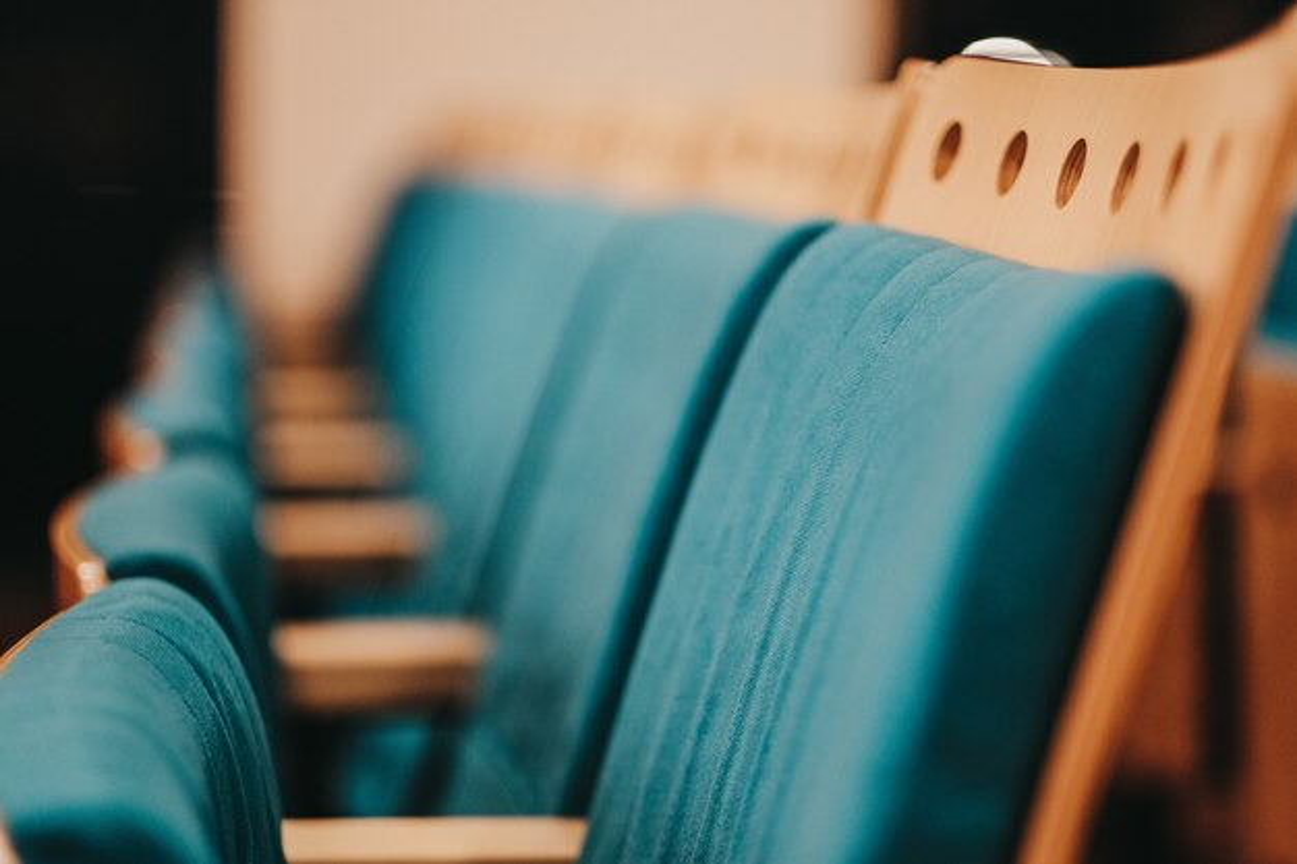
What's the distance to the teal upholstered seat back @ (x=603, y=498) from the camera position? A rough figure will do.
9 ft
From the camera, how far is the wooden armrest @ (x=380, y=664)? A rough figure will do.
9 ft
